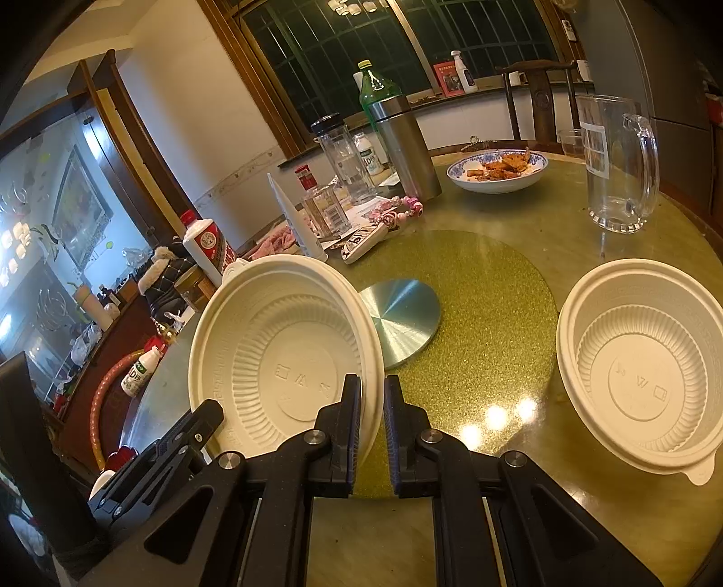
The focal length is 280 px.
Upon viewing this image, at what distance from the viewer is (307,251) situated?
0.407 m

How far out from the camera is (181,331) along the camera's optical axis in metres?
0.519

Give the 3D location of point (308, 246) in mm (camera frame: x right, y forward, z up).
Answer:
(-90, 399, 96)

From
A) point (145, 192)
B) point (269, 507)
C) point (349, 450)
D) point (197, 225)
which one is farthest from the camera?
point (145, 192)

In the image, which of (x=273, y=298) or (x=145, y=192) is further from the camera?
(x=145, y=192)

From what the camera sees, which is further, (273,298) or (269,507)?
(273,298)

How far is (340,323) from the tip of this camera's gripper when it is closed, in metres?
0.062

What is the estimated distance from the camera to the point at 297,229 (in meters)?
0.379

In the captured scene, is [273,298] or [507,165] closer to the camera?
[273,298]

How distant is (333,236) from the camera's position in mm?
465

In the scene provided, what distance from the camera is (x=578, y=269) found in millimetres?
238

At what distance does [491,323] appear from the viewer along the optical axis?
226 mm

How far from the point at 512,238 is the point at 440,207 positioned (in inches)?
5.81

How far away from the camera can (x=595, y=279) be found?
0.457 ft

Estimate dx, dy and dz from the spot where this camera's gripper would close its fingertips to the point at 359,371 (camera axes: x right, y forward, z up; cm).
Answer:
(-0.7, 4.0, -0.1)

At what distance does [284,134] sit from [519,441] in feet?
5.740

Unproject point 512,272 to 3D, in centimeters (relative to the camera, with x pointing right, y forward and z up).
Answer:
(14.7, 25.7, 4.0)

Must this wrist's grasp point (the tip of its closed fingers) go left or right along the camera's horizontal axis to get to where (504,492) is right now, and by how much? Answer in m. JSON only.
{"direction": "right", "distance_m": 0.037}

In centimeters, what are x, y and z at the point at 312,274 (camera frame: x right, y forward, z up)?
(-3.1, 15.2, 2.0)

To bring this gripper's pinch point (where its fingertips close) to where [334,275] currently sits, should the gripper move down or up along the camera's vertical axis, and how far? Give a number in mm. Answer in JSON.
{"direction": "up", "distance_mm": 55}

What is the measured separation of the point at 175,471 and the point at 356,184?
57.1 centimetres

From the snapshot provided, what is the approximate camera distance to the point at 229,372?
18.1 centimetres

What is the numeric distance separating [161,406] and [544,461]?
53.4cm

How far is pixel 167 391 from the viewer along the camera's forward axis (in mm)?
387

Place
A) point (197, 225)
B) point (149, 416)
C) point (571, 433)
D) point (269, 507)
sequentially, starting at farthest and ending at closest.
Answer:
point (197, 225), point (149, 416), point (571, 433), point (269, 507)

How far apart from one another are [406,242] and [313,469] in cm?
34.3

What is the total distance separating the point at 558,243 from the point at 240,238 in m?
2.028
